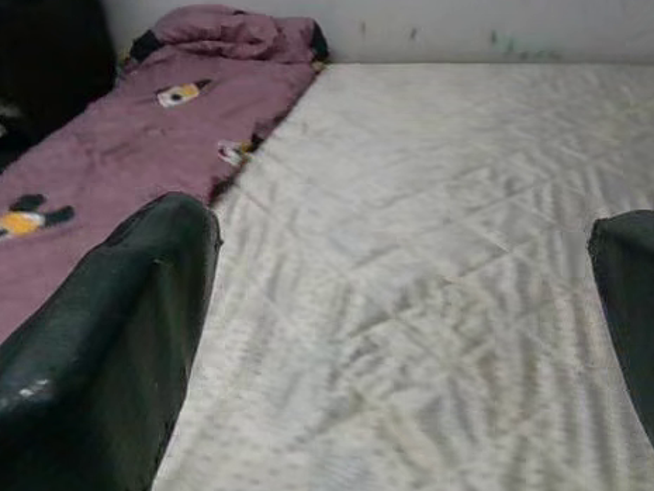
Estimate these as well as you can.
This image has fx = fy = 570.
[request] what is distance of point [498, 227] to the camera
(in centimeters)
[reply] About 76.5 cm
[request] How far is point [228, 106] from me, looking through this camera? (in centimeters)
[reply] About 112.6 cm
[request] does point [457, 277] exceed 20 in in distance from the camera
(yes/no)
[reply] Yes
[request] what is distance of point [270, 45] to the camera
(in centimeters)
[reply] About 128.1 cm
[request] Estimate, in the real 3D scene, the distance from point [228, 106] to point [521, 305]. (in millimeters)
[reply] About 723 mm
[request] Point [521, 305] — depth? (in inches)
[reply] About 25.3 in
